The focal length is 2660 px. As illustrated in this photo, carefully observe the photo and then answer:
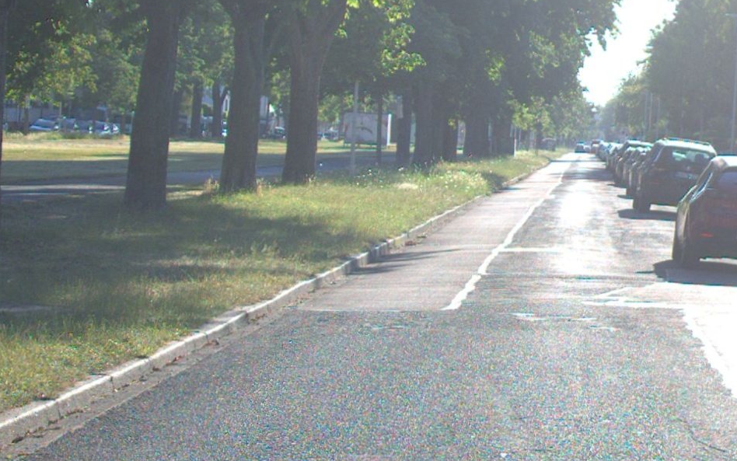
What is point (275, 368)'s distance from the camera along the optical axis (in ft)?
59.5

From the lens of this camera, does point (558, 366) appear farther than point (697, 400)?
Yes

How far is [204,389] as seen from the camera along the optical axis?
16.8 m

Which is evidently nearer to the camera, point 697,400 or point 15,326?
point 697,400

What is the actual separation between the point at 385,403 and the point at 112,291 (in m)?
7.32

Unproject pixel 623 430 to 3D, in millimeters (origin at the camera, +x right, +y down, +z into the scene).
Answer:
(1361, 1061, 14232)

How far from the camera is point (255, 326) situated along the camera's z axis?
21.5 metres

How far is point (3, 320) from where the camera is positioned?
1888 centimetres

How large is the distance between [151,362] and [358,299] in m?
9.03

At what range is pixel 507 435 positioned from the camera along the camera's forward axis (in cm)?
1407

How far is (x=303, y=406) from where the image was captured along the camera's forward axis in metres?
15.7

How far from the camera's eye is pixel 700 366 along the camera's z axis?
18.1 m

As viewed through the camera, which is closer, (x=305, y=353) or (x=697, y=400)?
(x=697, y=400)

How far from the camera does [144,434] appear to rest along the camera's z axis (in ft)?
46.5

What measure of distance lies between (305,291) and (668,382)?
9061 mm

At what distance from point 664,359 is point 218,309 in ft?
15.5

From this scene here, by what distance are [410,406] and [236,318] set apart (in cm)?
652

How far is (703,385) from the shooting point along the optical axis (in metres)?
16.9

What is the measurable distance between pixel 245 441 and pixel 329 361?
5.25 meters

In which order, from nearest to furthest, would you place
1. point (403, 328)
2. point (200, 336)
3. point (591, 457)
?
point (591, 457)
point (200, 336)
point (403, 328)

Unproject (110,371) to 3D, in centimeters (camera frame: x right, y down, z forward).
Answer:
(-158, 86, 1650)

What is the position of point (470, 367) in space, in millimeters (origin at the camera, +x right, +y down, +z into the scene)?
(693, 925, 18135)

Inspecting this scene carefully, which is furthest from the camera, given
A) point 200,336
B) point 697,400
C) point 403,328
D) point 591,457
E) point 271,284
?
point 271,284
